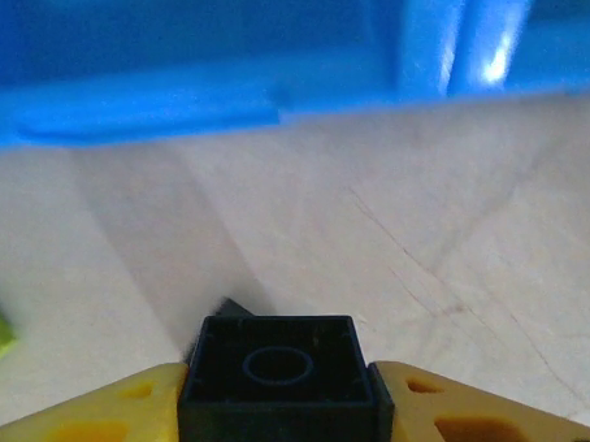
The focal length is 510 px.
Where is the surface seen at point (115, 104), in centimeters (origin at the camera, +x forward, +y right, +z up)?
(13.2, -4.8, 3.1)

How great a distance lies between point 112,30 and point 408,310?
149 mm

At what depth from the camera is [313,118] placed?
18.3 cm

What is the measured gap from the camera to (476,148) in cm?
18.1

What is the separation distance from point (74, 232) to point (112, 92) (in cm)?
8.2

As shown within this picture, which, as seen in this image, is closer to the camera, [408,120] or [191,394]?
[191,394]

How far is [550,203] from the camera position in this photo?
0.594 ft

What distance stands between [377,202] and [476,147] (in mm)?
39

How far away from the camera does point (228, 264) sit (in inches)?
7.55

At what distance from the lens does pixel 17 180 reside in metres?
0.194

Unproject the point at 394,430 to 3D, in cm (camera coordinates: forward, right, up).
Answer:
(7.4, 1.4, -3.0)

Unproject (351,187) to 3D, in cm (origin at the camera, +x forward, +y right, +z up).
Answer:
(18.5, 2.0, 1.2)

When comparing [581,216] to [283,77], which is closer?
[283,77]

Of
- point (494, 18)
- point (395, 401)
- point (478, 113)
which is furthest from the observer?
point (478, 113)

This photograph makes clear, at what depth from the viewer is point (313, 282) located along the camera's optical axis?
190mm

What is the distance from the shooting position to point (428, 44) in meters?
0.108

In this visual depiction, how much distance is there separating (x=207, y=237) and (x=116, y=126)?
0.064 metres

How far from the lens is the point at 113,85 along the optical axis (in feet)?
0.433

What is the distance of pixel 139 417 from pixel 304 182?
12.5cm

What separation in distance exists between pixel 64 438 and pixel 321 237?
0.128 meters

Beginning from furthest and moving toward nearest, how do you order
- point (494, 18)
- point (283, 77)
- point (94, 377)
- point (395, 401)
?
point (94, 377) → point (283, 77) → point (494, 18) → point (395, 401)

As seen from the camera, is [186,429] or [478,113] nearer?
[186,429]

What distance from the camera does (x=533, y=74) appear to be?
122mm
